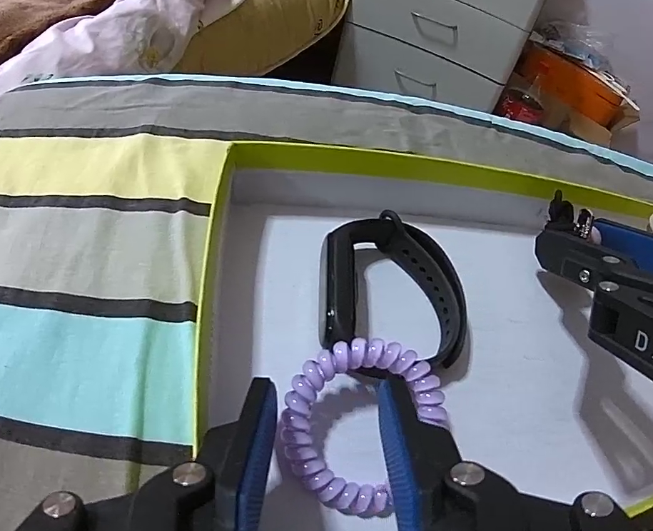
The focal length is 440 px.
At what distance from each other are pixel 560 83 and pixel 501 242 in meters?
1.028

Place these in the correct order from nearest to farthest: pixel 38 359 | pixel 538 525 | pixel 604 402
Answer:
pixel 538 525 < pixel 38 359 < pixel 604 402

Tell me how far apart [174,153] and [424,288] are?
13.4 centimetres

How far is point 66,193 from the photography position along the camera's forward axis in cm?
17.6

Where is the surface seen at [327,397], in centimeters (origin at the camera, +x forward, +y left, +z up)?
(14.2, 0.0, -4.4)

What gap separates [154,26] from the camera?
426 mm

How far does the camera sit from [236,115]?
22.7 cm

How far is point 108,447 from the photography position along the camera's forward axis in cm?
11.9

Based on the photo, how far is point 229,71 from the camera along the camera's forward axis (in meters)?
0.663

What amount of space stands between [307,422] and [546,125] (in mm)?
1157

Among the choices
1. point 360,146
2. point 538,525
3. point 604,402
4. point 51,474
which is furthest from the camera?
point 360,146

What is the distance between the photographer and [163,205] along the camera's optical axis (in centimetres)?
18.1

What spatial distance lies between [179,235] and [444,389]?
4.74 inches

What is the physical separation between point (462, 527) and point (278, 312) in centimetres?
10.7

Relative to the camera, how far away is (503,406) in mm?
152

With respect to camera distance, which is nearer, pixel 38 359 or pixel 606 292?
pixel 606 292

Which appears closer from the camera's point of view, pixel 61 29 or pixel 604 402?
pixel 604 402

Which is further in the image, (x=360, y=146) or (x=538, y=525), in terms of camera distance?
(x=360, y=146)

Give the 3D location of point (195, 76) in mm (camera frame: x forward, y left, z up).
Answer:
(248, 81, 118)

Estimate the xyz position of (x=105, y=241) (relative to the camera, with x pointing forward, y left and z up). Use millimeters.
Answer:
(165, 91, 10)

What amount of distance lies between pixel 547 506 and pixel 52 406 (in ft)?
0.478

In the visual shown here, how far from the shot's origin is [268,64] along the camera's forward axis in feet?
2.472

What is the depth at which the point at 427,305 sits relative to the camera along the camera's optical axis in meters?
0.173
